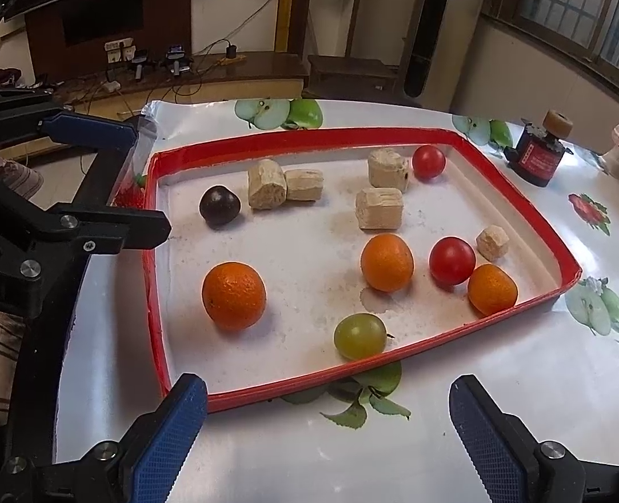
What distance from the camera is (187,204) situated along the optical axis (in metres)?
0.261

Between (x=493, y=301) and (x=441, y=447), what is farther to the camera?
(x=493, y=301)

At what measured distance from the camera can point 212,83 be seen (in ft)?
5.130

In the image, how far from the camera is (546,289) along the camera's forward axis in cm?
23.7

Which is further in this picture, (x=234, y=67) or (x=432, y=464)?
(x=234, y=67)

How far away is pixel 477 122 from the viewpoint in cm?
39.6

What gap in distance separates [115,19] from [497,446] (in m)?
2.318

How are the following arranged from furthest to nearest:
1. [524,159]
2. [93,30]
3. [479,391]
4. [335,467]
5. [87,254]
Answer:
[93,30] > [524,159] > [335,467] > [87,254] > [479,391]

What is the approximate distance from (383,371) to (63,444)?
0.607 feet

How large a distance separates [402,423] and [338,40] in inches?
85.70

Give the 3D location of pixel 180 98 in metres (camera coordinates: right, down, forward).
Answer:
(-0.640, -0.771, 1.555)

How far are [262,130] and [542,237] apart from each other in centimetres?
28.5

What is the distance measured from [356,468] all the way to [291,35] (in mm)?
2141

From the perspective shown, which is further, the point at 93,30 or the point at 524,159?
the point at 93,30

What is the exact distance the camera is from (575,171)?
410mm

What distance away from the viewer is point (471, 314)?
216 millimetres

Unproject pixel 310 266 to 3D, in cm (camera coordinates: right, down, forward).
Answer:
(0.0, 1.0, 23.0)

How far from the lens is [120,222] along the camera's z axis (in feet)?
0.422

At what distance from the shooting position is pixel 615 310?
232 millimetres

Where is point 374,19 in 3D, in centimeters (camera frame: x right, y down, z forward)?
(36.3, -140.5, 176.1)

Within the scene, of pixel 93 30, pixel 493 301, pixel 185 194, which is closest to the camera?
pixel 493 301

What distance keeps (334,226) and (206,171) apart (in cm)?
11.9

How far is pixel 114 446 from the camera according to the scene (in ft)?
0.226
